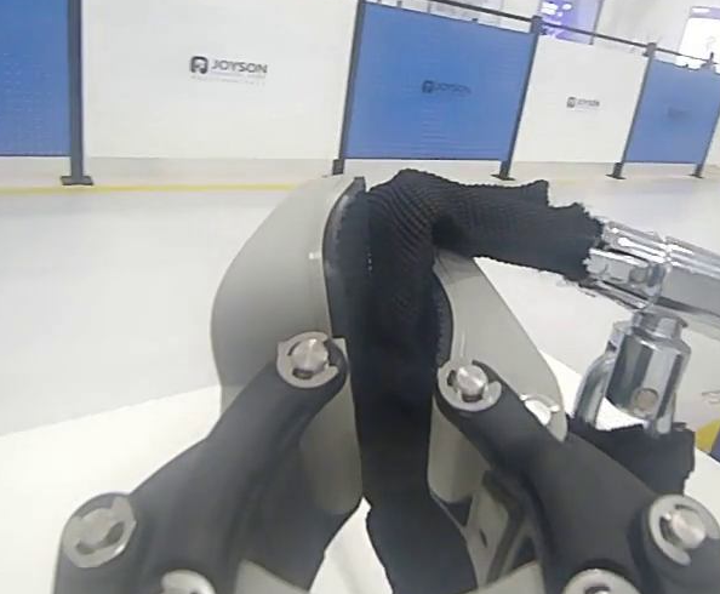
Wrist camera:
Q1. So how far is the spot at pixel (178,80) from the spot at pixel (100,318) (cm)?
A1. 156

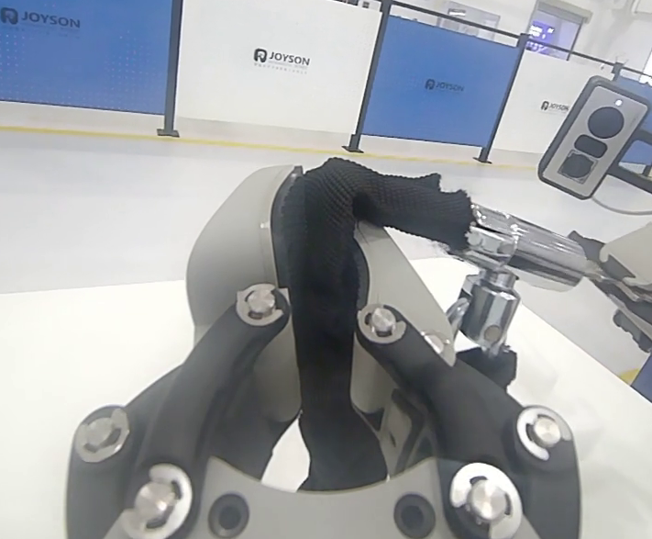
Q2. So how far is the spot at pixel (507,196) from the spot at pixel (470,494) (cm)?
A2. 360

